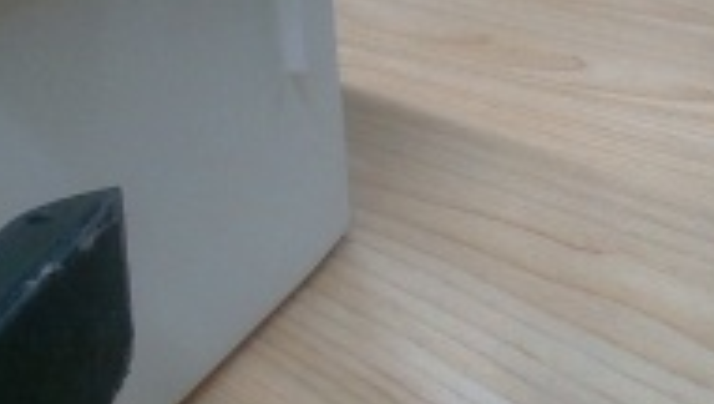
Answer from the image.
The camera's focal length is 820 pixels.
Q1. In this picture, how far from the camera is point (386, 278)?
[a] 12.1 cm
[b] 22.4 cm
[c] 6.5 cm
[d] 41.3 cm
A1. [b] 22.4 cm

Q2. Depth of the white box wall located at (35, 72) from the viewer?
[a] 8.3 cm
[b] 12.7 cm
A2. [b] 12.7 cm

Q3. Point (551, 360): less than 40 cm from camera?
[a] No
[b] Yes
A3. [b] Yes

